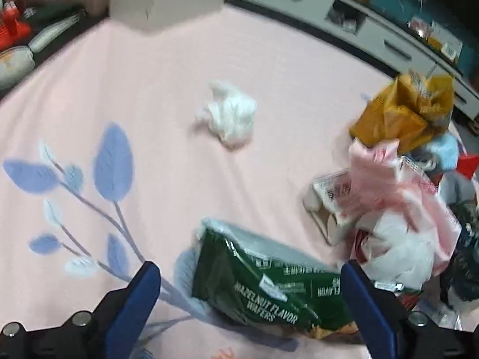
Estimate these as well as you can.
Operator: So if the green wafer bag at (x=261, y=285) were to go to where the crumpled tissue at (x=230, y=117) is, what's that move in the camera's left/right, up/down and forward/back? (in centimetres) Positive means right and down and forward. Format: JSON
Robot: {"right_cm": -2.1, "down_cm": -10.3, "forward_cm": 8.4}
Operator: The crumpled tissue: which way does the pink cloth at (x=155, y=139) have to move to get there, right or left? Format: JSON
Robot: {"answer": "right"}
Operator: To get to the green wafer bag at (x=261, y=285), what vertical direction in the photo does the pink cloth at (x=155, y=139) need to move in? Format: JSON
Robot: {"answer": "down"}
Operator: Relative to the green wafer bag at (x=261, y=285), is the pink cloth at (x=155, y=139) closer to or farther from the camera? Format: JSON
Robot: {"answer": "farther"}
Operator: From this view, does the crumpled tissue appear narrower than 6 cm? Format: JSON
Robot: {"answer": true}
